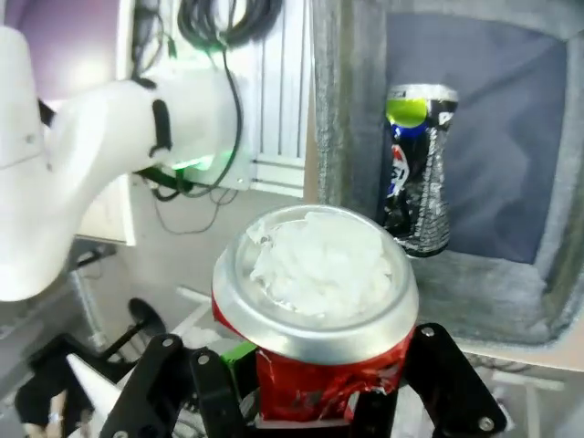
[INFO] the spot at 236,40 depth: 410 mm
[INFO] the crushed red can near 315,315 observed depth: 86 mm
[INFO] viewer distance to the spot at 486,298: 267 mm
